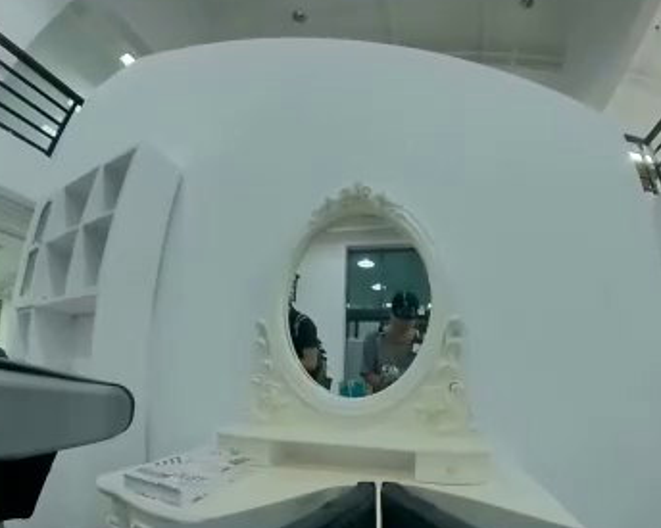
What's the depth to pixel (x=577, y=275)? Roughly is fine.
70 cm, roughly.

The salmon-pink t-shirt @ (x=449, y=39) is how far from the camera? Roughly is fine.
I don't see any salmon-pink t-shirt in this image.

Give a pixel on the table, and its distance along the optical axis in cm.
(x=333, y=469), 63 cm

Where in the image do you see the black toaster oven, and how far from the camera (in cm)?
No black toaster oven in view, so I can't say.

